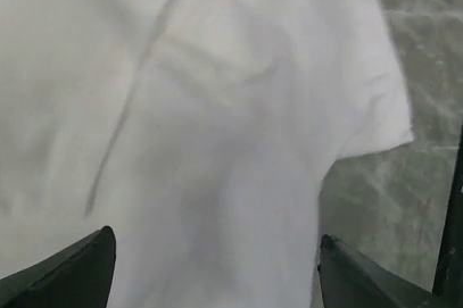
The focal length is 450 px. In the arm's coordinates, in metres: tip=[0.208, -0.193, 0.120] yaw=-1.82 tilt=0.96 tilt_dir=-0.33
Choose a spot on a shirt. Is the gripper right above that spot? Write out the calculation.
Shirt: pixel (156, 120)
Where the gripper would land: (204, 236)
Offset right in the picture ≈ -0.030 m
Offset up in the picture ≈ 0.068 m
Picture right, in the arm's axes = (cos(yaw), sin(yaw)) = (cos(-1.82), sin(-1.82)) = (-0.247, -0.969)
Picture up, in the arm's axes = (-sin(yaw), cos(yaw)) = (0.969, -0.247)
Move = offset right * picture right + offset up * picture up = -0.030 * (-0.247, -0.969) + 0.068 * (0.969, -0.247) = (0.073, 0.012) m
Target = tip + move = (0.208, -0.193) + (0.073, 0.012) = (0.281, -0.181) m
Distance to move = sqrt(0.073^2 + 0.012^2) = 0.074 m
Lined up (within 0.02 m)? 0.074 >= 0.02, so no
